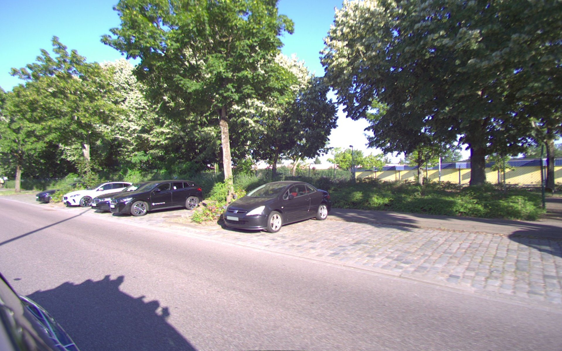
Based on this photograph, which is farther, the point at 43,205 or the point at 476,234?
the point at 43,205

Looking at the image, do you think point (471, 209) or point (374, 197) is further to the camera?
point (374, 197)

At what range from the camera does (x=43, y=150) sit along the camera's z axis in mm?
41299

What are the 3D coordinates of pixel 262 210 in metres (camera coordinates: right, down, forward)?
(-0.40, 0.99, 8.19)

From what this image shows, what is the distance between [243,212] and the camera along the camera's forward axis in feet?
28.3

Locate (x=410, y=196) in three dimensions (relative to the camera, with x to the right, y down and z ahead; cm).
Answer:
(564, 91, 1228)

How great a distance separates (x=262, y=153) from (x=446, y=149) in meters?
15.7

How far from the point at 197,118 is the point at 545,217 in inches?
744

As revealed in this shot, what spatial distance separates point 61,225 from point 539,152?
18942mm

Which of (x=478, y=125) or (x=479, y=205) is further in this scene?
(x=478, y=125)

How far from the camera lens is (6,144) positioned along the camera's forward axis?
106ft

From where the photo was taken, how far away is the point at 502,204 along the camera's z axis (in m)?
9.76

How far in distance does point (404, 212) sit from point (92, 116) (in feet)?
67.9

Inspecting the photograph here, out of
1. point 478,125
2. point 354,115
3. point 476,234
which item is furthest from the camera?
point 354,115

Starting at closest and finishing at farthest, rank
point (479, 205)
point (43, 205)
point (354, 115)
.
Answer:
point (479, 205) → point (354, 115) → point (43, 205)

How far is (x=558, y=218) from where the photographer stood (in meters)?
8.89

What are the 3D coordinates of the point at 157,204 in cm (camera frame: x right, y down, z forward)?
(-559, 134, 1369)

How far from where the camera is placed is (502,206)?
9.75m

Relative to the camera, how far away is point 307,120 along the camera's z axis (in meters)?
20.3

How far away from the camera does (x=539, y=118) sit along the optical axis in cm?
1107

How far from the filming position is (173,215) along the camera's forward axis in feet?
42.6

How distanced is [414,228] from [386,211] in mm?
3291

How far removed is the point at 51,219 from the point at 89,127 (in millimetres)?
10574
